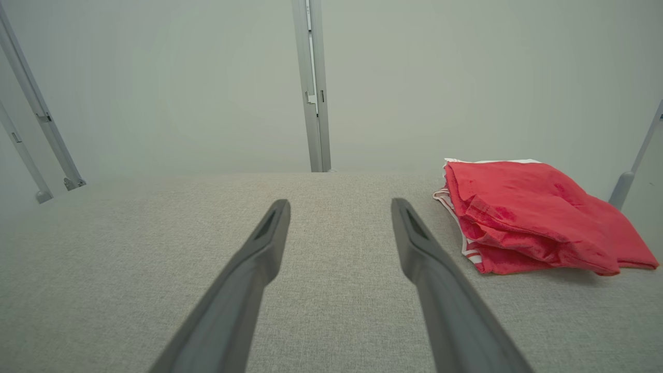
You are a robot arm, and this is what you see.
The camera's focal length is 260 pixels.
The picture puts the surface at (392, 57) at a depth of 28.2 inches.
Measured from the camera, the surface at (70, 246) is 14.0 inches away.
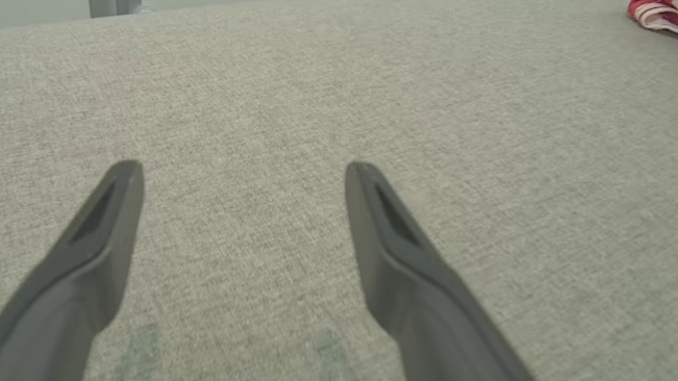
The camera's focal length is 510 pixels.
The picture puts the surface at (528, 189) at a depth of 8.0 inches.
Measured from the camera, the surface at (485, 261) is 6.7 inches away.
